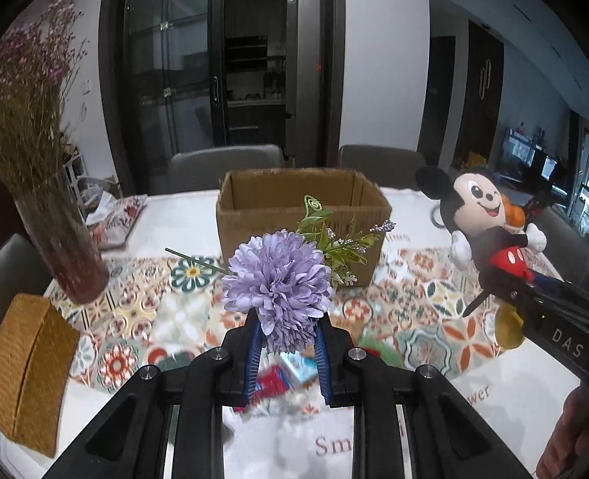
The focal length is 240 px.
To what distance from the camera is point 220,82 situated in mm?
1169

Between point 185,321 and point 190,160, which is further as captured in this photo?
point 190,160

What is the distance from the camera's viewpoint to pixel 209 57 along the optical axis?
3.490 feet

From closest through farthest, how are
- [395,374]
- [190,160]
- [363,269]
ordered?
[395,374] < [363,269] < [190,160]

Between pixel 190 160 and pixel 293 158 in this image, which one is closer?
pixel 190 160

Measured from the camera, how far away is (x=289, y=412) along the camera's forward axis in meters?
0.224

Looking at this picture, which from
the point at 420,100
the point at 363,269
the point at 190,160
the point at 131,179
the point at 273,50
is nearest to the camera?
the point at 363,269

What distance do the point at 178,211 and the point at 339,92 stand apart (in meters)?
1.163

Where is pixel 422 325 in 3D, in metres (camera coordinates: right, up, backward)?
(0.204, -0.133, -0.320)

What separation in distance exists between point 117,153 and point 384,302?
1.794m

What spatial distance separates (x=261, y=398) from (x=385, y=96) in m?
1.577

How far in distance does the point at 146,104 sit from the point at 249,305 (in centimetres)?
173.3

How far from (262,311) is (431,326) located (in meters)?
0.341

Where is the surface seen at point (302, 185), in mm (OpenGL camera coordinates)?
(14, 95, -413)

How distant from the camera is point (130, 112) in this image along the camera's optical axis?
1181mm

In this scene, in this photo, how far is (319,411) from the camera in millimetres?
224

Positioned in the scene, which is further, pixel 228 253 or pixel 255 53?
pixel 255 53

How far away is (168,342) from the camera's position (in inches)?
11.25

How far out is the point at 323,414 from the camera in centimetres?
22.2

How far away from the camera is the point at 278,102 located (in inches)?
111.84

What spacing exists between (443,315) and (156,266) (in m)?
0.535

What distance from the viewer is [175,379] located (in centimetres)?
6.1

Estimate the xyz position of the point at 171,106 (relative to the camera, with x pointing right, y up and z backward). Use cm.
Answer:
(-79.4, 88.2, -123.0)
